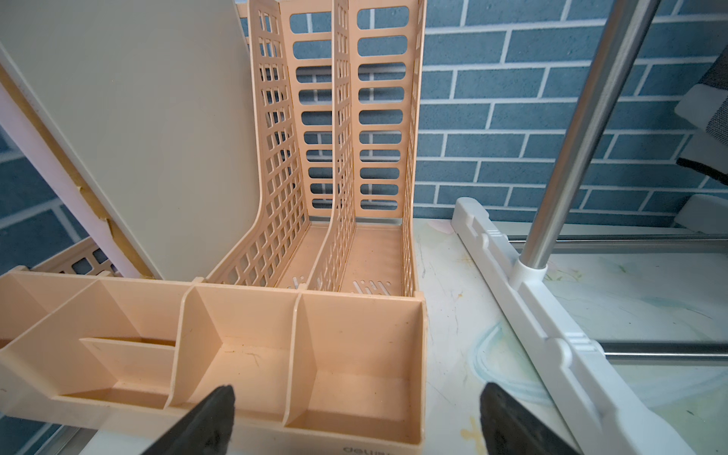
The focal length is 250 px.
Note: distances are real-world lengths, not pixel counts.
Straight-line distance, the point at (123, 364) to the point at (96, 215): eleven centimetres.
Of the point at (194, 231) and the peach file organizer at (355, 335), the more distant from the viewpoint is the point at (194, 231).
Between the point at (96, 215) and the point at (386, 88), the one more in the foreground is the point at (96, 215).
From the viewpoint of this photo, the point at (198, 353) is nineteen centimetres away.
A straight line from the point at (555, 33) to the point at (386, 88) would be twenty-two centimetres long.
